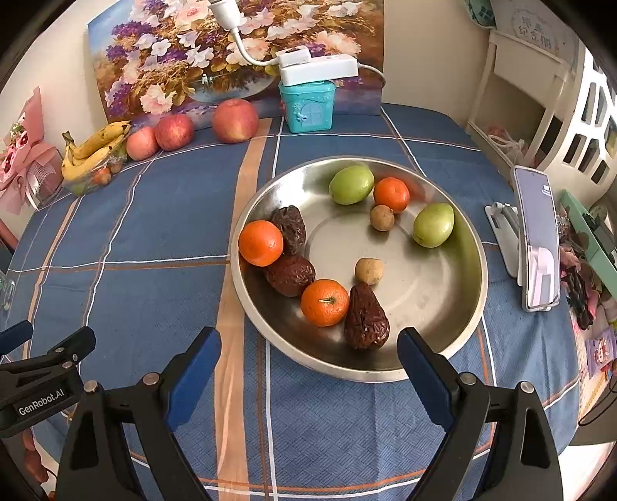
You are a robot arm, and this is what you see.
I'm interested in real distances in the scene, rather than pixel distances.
The point at (417, 160) and the point at (209, 108) sit about 0.380 meters from each other.
The point at (396, 246) lies at a distance from the point at (159, 168) of about 0.376 meters.
The camera sees the point at (396, 246) at a depth of 0.225 meters.
Of the point at (379, 234) and the point at (159, 168), the one nearer the lens is the point at (379, 234).
